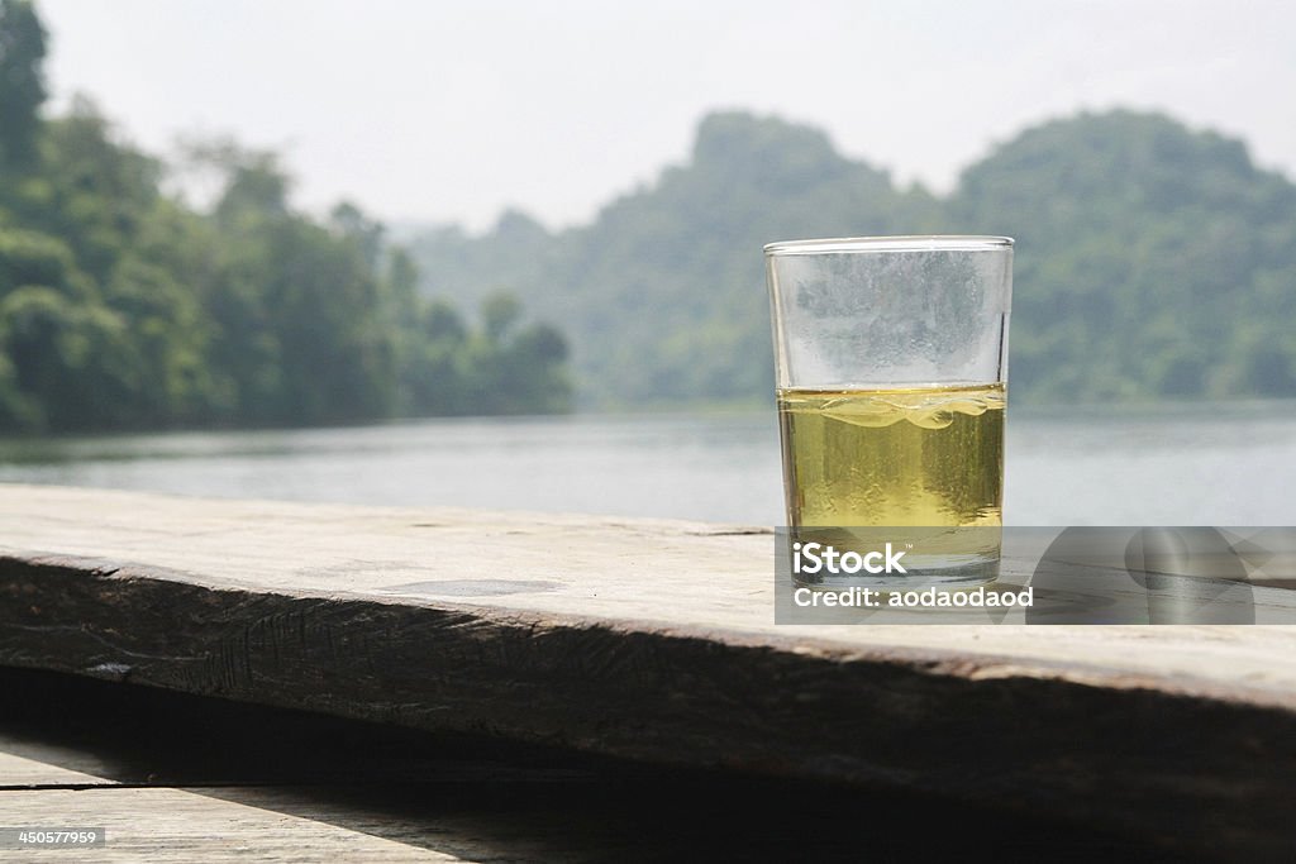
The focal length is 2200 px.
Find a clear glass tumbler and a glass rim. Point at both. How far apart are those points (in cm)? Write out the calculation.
Clear glass tumbler: pixel (895, 401), depth ≈ 69.9 cm
Glass rim: pixel (892, 246), depth ≈ 70.0 cm
Gap in the image plane ≈ 5.0 cm
Depth gap = 70.0 − 69.9 = 0.1 cm
Distance = √(gap in the image plane² + depth gap²) = √(5.0² + 0.1²) = 5.0 cm
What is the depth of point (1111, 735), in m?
0.570
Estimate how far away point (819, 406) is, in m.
0.709
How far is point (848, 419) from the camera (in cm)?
70.2
